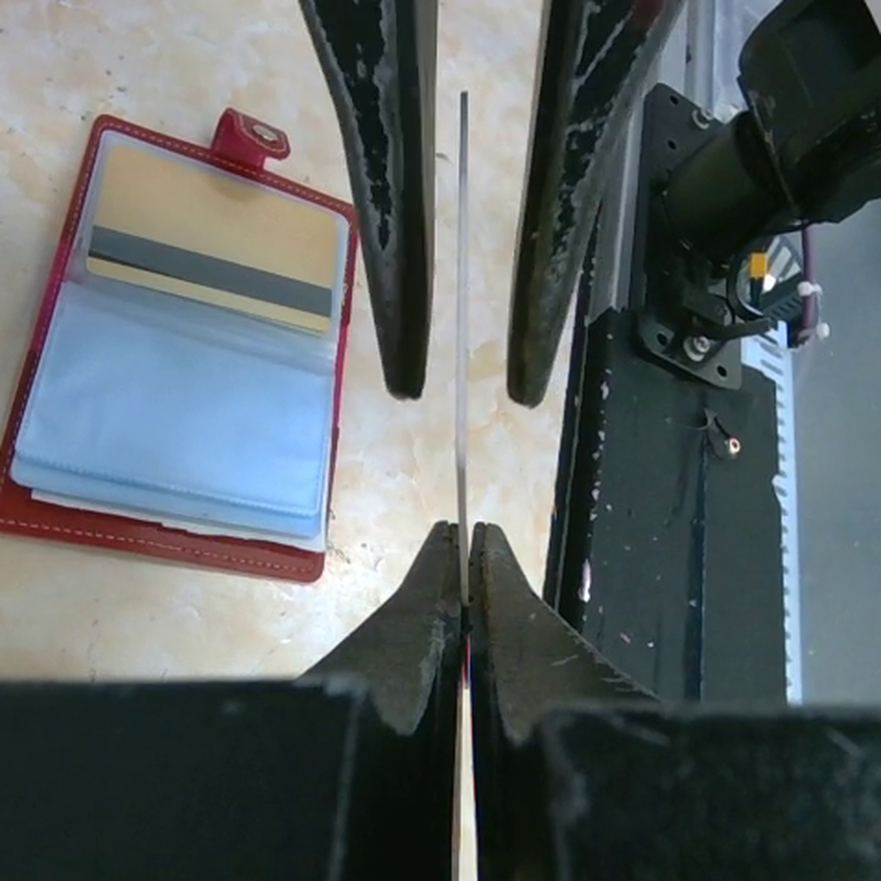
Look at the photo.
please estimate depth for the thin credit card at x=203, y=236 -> Roughly 28.6 cm from the viewpoint.
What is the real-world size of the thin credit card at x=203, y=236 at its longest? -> I'd say 8.8 cm.
